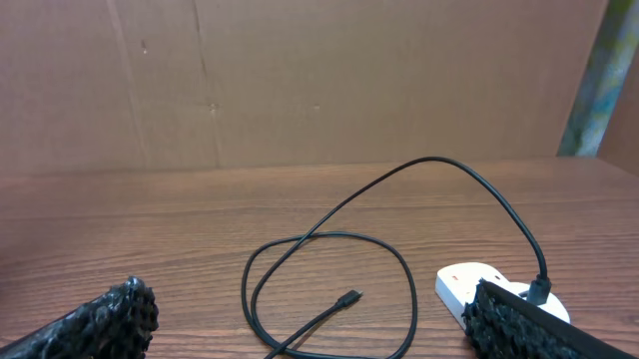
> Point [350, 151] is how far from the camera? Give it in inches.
Maybe 24.6 inches.
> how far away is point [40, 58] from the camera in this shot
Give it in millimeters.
I'd estimate 554 millimeters.
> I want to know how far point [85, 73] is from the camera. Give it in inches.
22.2 inches or so.
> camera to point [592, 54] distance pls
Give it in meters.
About 0.555 meters.
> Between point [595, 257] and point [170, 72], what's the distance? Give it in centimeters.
About 67.0 centimeters.
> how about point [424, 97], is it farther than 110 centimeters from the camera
No.
